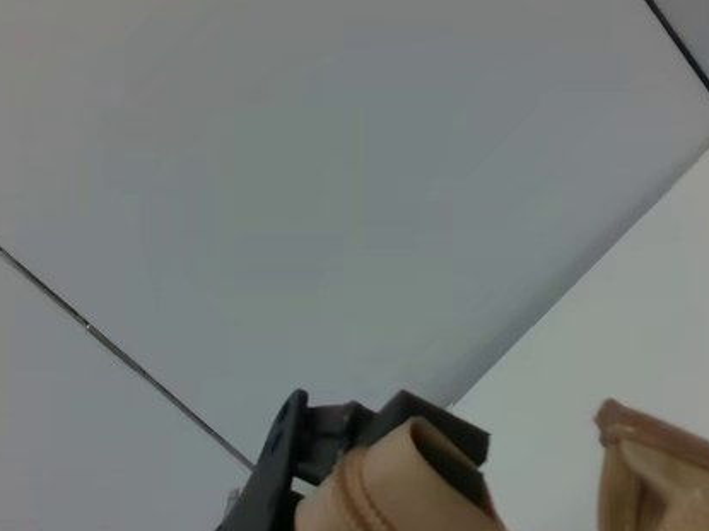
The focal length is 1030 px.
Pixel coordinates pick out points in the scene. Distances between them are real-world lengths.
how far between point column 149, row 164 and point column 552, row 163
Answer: 0.271 m
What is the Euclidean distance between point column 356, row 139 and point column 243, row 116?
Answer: 0.075 m
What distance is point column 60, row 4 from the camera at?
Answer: 0.613 m
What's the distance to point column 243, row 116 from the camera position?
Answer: 0.657 m
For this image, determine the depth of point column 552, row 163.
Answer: 0.712 m
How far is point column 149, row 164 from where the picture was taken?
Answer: 0.649 m
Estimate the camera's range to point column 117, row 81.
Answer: 0.632 m
